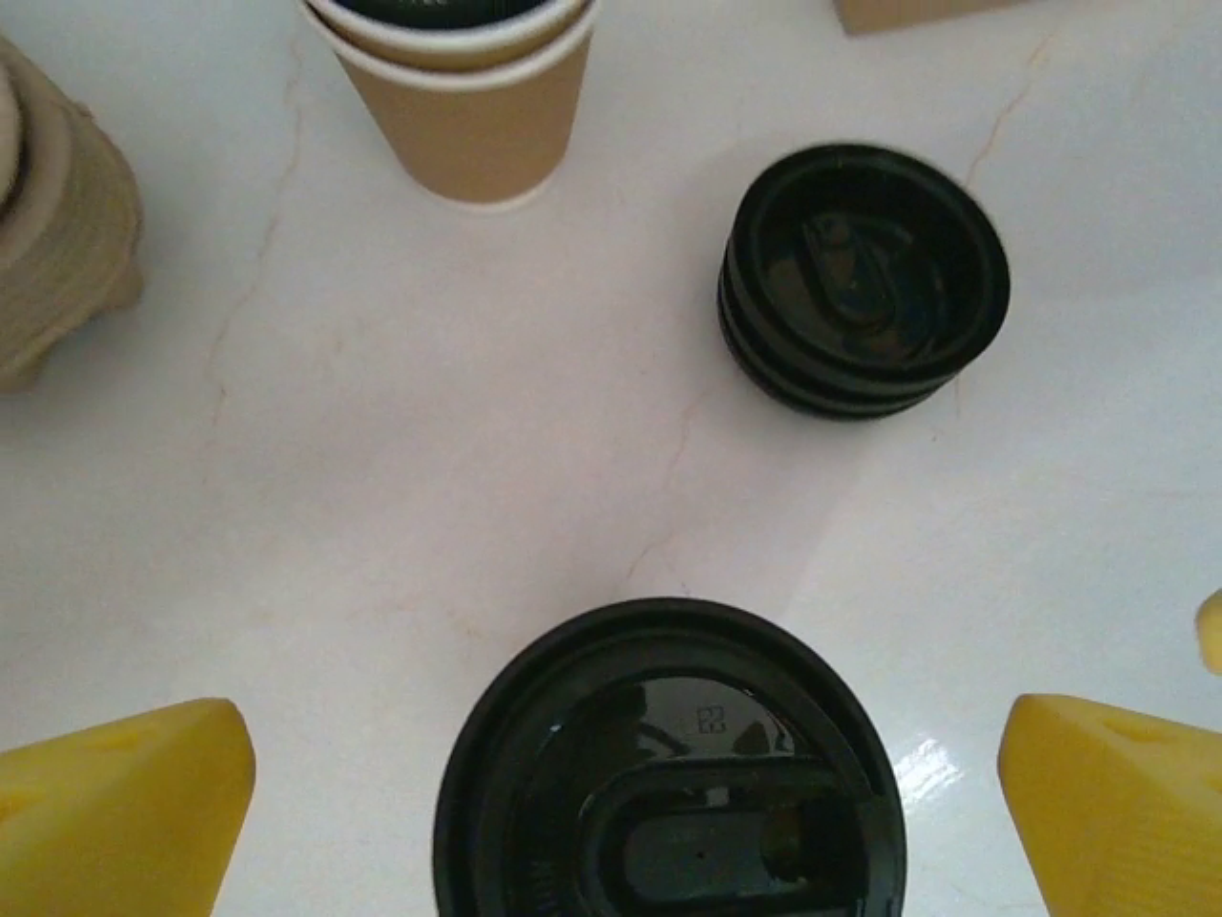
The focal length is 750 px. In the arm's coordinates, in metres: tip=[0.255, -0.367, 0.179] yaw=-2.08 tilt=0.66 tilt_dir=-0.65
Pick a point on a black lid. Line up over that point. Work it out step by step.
Black lid: pixel (669, 765)
Where the gripper would land: (598, 696)
Offset right in the picture ≈ 0.012 m
Offset up in the picture ≈ -0.012 m
Picture right, in the arm's axes = (cos(yaw), sin(yaw)) = (cos(-2.08), sin(-2.08)) = (-0.487, -0.873)
Picture up, in the arm's axes = (-sin(yaw), cos(yaw)) = (0.873, -0.487)
Move = offset right × picture right + offset up × picture up = 0.012 × (-0.487, -0.873) + (-0.012) × (0.873, -0.487) = (-0.016, -0.005) m
Target = tip + move = (0.255, -0.367) + (-0.016, -0.005) = (0.239, -0.372) m
Distance to move = √((-0.016)² + (-0.005)²) = 0.017 m
Lined up already (within 0.02 m)? 0.017 < 0.02, so yes
